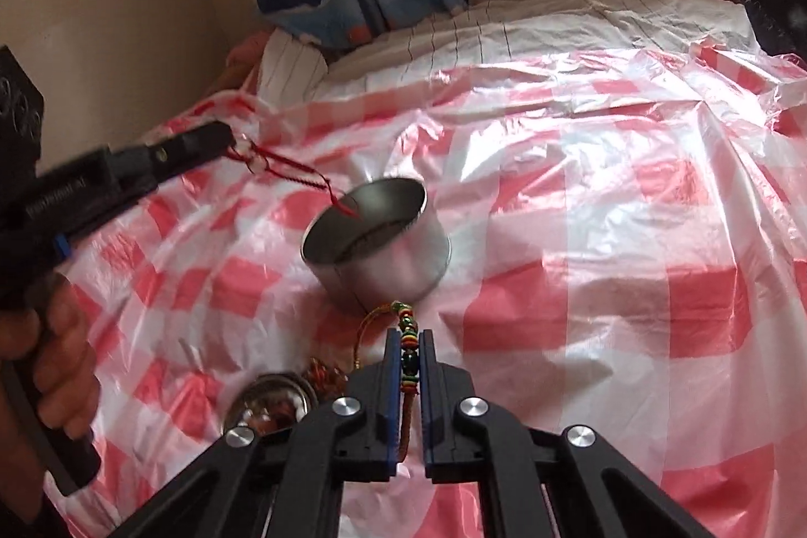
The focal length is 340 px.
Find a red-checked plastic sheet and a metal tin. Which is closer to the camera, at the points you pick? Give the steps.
Red-checked plastic sheet: pixel (647, 219), depth ≈ 17.7 cm
Metal tin: pixel (372, 259), depth ≈ 20.1 cm
Comparison: 17.7 < 20.1
Closer to the camera: red-checked plastic sheet
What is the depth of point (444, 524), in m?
0.119
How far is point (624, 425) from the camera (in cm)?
11.6
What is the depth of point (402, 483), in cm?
14.3
